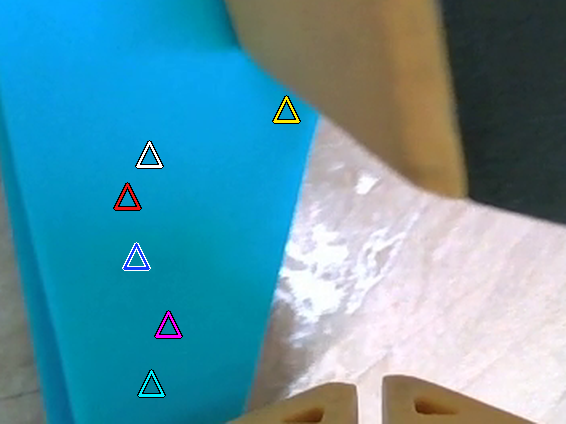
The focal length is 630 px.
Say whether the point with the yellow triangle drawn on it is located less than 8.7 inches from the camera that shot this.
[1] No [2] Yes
2
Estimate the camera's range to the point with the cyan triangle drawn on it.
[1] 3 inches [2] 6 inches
1
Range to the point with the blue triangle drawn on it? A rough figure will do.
3 inches.
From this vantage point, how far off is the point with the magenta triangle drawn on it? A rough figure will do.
3 inches.
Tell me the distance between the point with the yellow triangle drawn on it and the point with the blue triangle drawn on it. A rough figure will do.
1 inch.
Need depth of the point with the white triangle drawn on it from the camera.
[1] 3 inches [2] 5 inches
1
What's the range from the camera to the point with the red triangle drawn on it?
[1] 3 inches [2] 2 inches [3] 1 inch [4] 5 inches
1
